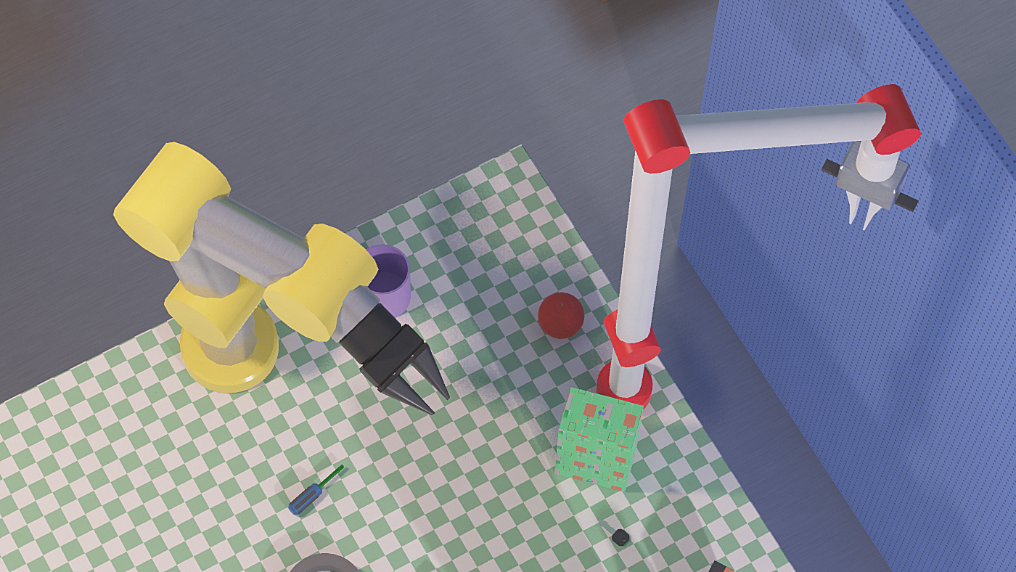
- How far does the spot at pixel (266, 342) sit from the box at (598, 439)?
[1] 0.9 feet [2] 1.2 feet [3] 1.7 feet
- [3]
- Taking depth into account, what's the distance between the spot at pixel (872, 509) and the screwdriver at (310, 494)?
[1] 3.6 feet [2] 2.2 feet [3] 9.7 feet [4] 5.9 feet
- [1]
- Is the spot at pixel (57, 30) farther from the camera than the box at (598, 439)?
[1] No [2] Yes
- [2]
- closest to cam between the spot at pixel (255, 361) and the spot at pixel (872, 509)?
[1] the spot at pixel (255, 361) [2] the spot at pixel (872, 509)
- [1]
- Could you estimate how far the key at (615, 533) is from the camera?
[1] 7.5 feet [2] 12.6 feet [3] 4.5 feet [4] 2.7 feet
- [2]
